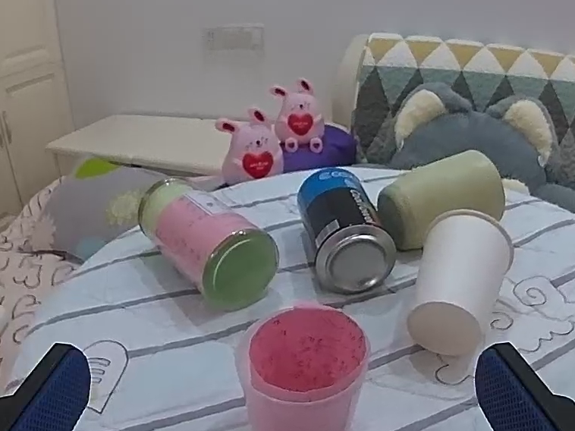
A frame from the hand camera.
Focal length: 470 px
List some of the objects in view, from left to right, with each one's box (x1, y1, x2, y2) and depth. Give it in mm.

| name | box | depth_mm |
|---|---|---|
| green patterned cushion | [22, 156, 165, 262] | 1252 |
| pink bunny toy | [215, 107, 284, 184] | 854 |
| pink bunny toy | [271, 79, 325, 153] | 1057 |
| blue black can | [297, 168, 396, 294] | 353 |
| white paper cup | [407, 210, 514, 357] | 303 |

